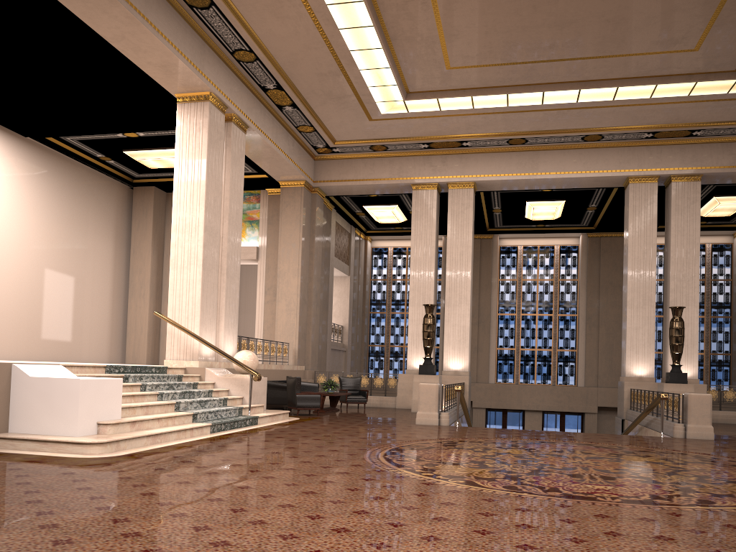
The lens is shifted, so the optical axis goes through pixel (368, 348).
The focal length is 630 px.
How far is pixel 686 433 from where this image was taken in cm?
1130

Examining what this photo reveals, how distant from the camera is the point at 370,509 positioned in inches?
183

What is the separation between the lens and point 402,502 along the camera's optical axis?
492 cm

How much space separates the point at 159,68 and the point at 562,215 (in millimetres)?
14551

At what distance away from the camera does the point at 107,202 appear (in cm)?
1834

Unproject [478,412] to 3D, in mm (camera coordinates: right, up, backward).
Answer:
(4126, -2402, -23680)

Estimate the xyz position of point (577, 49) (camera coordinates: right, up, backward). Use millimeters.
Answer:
(4108, 5857, -12414)

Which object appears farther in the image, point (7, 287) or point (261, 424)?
point (7, 287)

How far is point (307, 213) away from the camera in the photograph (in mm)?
18346

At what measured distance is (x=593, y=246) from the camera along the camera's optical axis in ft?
76.4

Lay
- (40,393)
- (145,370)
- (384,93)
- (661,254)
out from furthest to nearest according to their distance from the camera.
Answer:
(661,254) > (384,93) > (145,370) > (40,393)

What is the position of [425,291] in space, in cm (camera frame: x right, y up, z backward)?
(163, 161, -1781)

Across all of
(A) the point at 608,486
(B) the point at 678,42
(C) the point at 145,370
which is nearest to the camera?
(A) the point at 608,486

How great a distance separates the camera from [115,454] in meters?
6.94

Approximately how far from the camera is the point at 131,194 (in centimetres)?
1950

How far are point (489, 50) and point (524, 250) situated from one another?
12.6 meters

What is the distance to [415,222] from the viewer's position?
17941 mm

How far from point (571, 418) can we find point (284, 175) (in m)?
13.6

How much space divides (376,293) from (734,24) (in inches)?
631

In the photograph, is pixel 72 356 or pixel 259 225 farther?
pixel 259 225

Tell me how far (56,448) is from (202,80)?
7.89m

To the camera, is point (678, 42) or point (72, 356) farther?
point (72, 356)

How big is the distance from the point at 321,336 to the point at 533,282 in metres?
9.25
